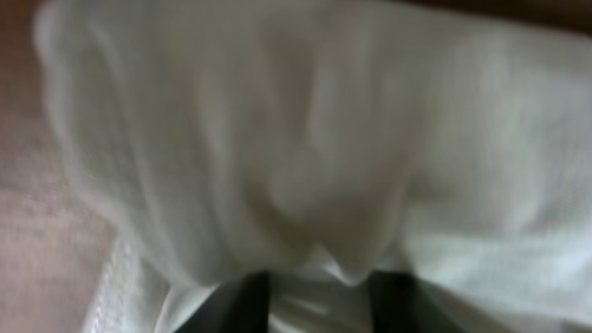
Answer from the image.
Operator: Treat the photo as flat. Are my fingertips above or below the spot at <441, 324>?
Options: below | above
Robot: above
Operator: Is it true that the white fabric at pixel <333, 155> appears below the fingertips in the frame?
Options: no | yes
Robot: no
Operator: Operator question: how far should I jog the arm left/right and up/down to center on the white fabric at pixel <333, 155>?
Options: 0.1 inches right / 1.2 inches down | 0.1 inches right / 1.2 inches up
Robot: 0.1 inches right / 1.2 inches up
